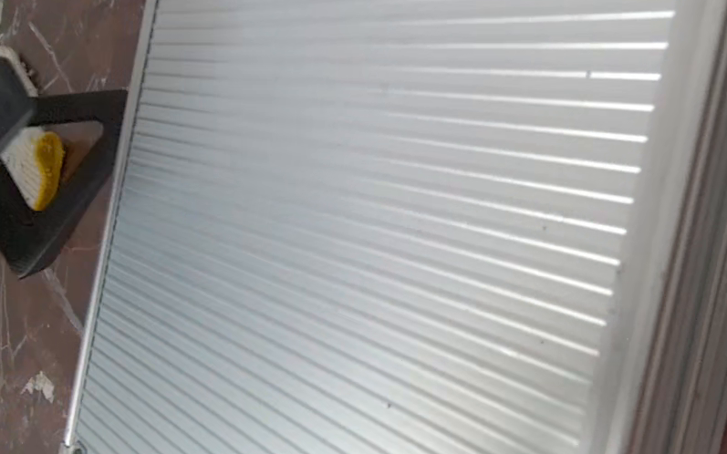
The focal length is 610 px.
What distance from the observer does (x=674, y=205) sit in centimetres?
9.3

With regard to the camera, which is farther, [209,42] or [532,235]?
[209,42]

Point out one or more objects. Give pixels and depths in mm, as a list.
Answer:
- ribbed lid (386, 220): 138 mm

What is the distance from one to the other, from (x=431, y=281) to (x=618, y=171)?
0.044 m

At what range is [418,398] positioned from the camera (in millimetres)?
125

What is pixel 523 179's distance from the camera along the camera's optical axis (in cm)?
11.4

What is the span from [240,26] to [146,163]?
61 mm

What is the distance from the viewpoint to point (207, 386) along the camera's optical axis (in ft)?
0.584

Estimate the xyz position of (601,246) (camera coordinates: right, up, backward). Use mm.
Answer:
(41, -3, -101)

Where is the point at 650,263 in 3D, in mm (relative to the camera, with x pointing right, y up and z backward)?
(47, -6, -95)

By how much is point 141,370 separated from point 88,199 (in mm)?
79

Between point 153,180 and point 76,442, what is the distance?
91 mm

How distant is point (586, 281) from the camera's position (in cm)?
10.3

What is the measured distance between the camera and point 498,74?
121 mm

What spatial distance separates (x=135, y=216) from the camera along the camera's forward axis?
8.82 inches

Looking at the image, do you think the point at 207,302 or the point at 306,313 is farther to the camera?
the point at 207,302

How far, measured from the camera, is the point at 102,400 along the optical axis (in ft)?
0.728

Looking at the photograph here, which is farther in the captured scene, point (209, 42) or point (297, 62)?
point (209, 42)
